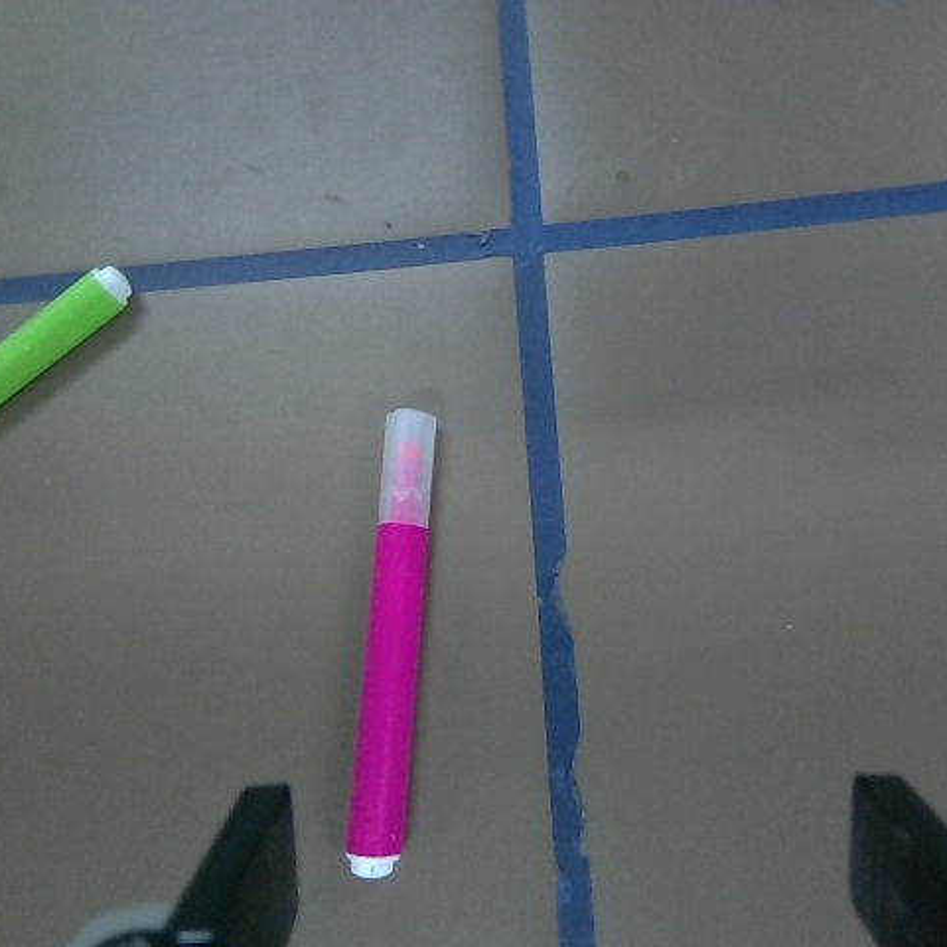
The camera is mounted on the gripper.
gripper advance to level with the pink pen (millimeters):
103
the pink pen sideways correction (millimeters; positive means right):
-44
